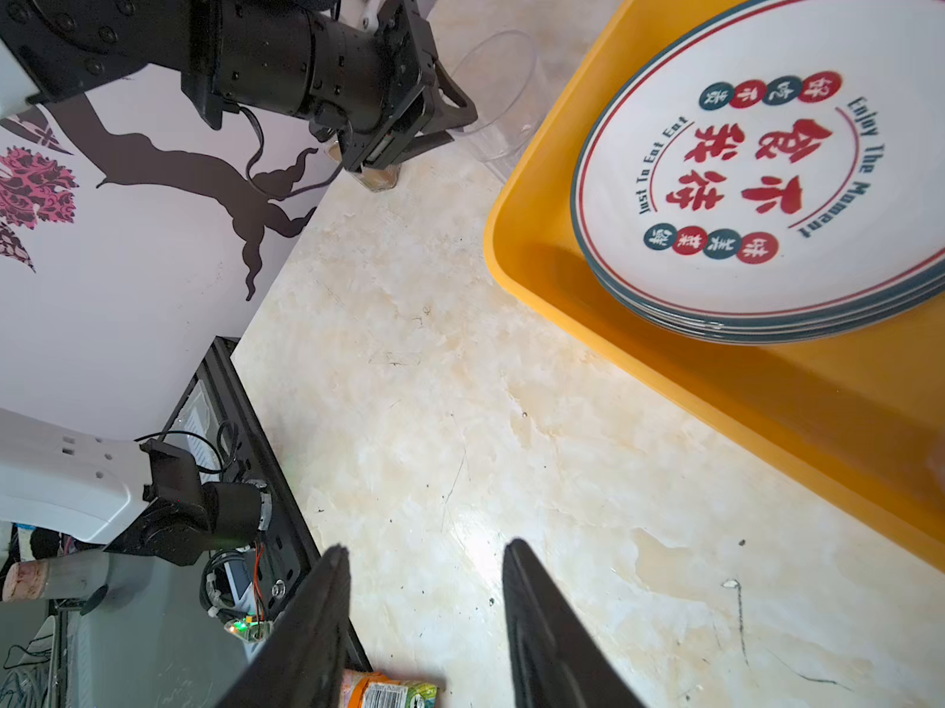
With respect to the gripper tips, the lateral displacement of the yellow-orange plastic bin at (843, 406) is 21.5 centimetres right.
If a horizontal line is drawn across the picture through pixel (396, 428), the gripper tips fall below it.
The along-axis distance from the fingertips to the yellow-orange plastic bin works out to 10.1 centimetres.
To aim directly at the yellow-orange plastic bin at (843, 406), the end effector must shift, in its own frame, down.
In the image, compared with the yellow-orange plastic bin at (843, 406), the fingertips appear lower.
